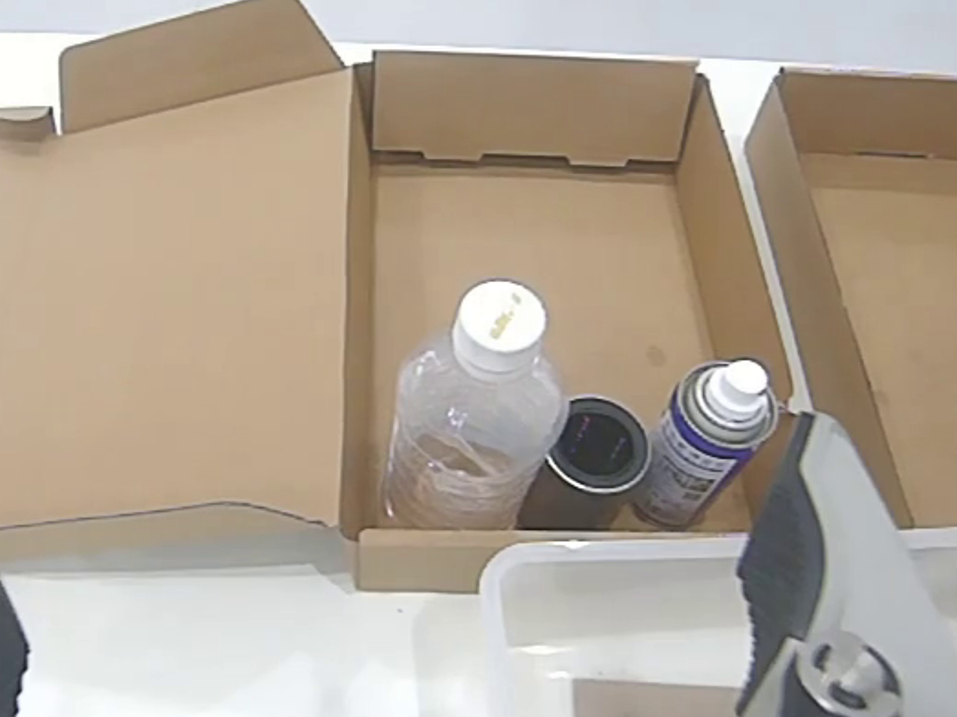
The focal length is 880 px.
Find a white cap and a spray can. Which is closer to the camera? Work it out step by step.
White cap: at (502, 324), depth ≈ 29.7 cm
Spray can: at (721, 412), depth ≈ 37.0 cm
Depths: 29.7 < 37.0
Closer: white cap
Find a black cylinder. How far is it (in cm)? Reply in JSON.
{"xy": [599, 458], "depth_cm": 41.2}
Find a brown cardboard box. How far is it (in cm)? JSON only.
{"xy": [169, 311], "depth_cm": 47.5}
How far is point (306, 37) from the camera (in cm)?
53.3
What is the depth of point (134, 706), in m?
0.404
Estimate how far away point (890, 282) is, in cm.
53.5
